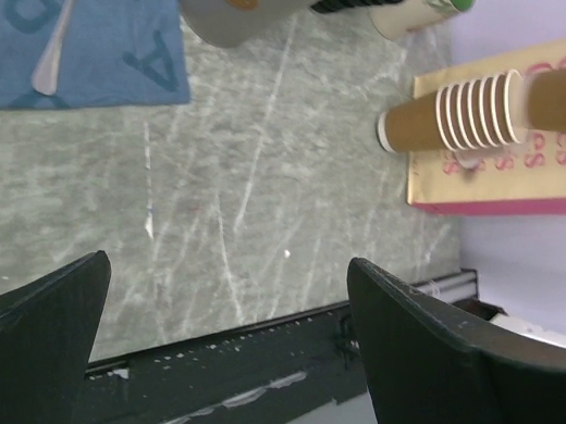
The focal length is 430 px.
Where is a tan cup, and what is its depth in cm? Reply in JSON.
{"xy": [561, 95], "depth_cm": 46.1}
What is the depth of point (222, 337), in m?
0.453
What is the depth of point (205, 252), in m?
0.440
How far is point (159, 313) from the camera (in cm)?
40.8
